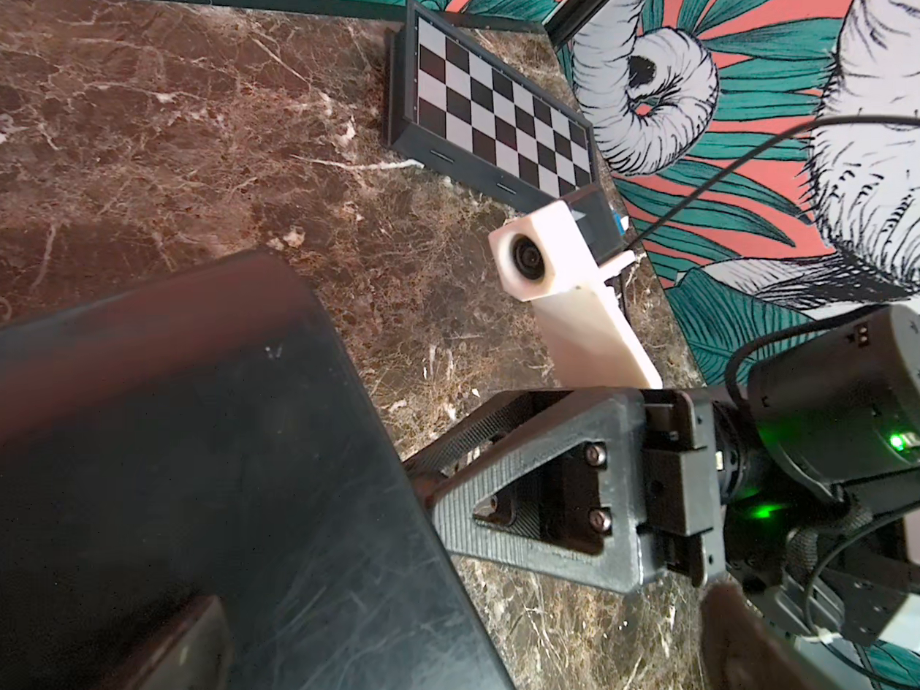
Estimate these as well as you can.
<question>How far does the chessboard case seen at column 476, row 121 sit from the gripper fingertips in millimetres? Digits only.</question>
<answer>419</answer>
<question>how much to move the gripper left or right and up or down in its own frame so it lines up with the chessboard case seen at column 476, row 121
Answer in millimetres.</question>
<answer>right: 14 / up: 54</answer>
